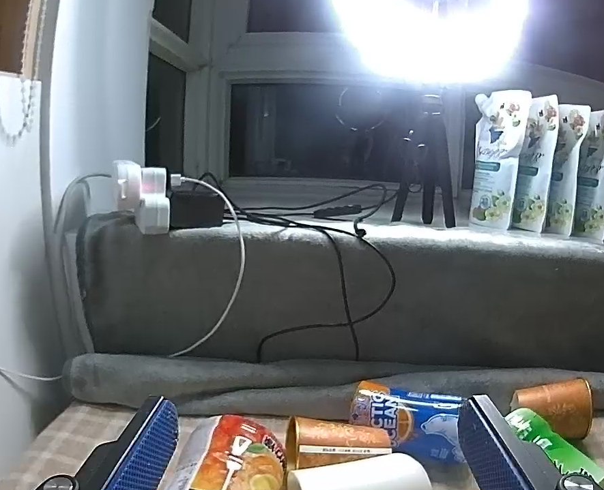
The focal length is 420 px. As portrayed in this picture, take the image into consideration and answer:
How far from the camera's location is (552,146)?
0.541 m

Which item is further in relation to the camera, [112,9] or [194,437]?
[112,9]

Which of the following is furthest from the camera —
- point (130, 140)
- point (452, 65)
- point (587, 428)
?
point (130, 140)

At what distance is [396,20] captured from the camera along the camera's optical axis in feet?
1.527

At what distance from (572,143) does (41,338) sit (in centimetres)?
80.9

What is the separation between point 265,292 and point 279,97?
861 millimetres

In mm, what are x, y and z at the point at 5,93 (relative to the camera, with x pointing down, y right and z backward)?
(-175, -322, -354)

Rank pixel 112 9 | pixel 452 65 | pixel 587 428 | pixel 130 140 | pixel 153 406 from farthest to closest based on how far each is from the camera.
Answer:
1. pixel 130 140
2. pixel 112 9
3. pixel 452 65
4. pixel 587 428
5. pixel 153 406

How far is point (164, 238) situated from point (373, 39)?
1.122ft

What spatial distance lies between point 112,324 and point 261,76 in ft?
2.844

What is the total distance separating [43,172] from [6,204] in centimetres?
7.9

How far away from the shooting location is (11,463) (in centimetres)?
34.4

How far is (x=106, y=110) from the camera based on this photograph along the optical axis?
57.8cm

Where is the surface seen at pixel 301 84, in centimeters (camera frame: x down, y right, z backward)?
(-46.2, -0.5, -114.3)

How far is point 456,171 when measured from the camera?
1.142 metres

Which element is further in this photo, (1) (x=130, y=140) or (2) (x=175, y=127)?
(2) (x=175, y=127)

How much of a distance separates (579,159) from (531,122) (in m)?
0.108

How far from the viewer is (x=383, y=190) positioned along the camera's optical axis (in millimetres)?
1170

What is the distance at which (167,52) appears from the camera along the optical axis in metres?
0.842

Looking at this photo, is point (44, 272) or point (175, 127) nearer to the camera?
point (44, 272)

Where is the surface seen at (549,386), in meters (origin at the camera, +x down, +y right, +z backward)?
(0.144, 0.261, -0.369)

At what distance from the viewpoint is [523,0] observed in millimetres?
438

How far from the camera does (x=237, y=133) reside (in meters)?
1.193
